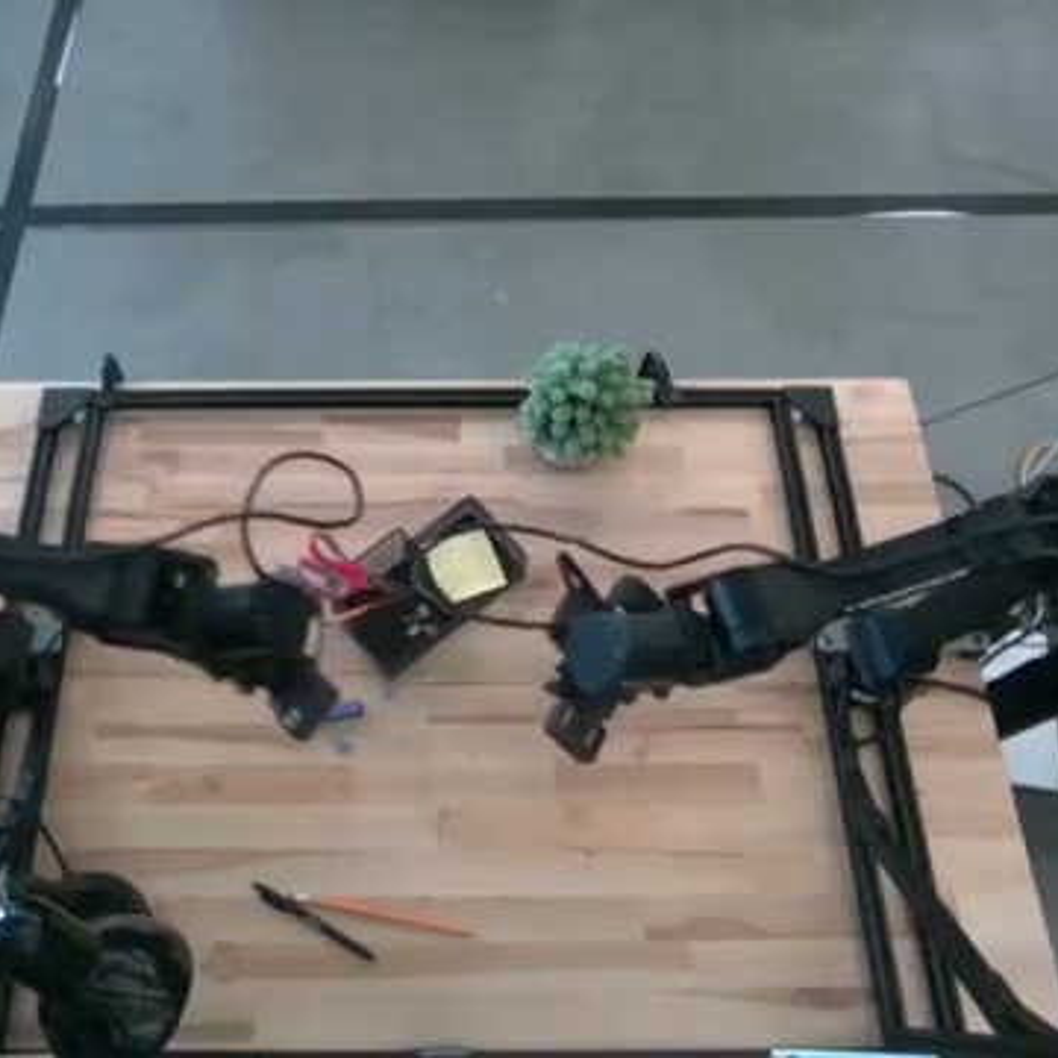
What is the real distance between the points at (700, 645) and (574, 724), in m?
0.142
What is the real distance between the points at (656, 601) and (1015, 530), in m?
0.314
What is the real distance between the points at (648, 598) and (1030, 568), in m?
0.314
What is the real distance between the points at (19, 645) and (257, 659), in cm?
27.6
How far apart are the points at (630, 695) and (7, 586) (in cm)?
52.7
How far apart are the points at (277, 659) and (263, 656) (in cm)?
1.9
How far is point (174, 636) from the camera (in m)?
0.724
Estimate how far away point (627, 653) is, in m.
0.705
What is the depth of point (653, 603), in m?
0.888
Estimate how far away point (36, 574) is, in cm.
69.5
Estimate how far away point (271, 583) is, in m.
0.731
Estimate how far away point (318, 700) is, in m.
0.791
